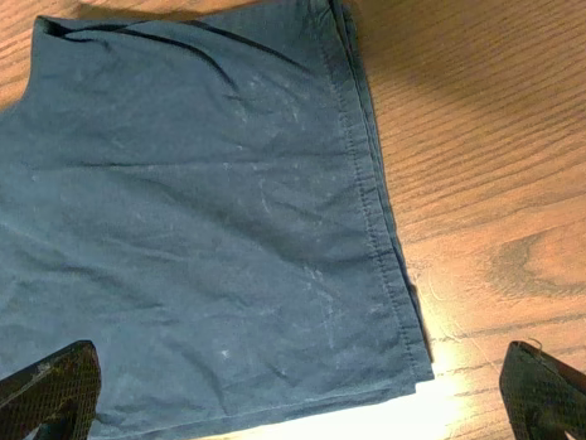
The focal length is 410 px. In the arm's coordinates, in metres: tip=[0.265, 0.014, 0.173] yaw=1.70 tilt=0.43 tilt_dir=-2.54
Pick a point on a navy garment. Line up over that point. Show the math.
Navy garment: pixel (149, 218)
Going straight down, the gripper lands at: (356, 262)
Error right in the picture ~ -0.156 m
Error up in the picture ~ 0.027 m
Picture right, in the arm's axes = (cos(yaw), sin(yaw)) = (cos(1.70), sin(1.70)) = (-0.129, 0.992)
Picture up, in the arm's axes = (-sin(yaw), cos(yaw)) = (-0.992, -0.129)
Move = error right * picture right + error up * picture up = -0.156 * (-0.129, 0.992) + 0.027 * (-0.992, -0.129) = (-0.007, -0.158) m
Goal = tip + move = (0.265, 0.014) + (-0.007, -0.158) = (0.258, -0.144) m
Length of the move = sqrt((-0.007)**2 + (-0.158)**2) = 0.158 m
Lined up before the move (within 0.02 m)? 0.158 >= 0.02, so no
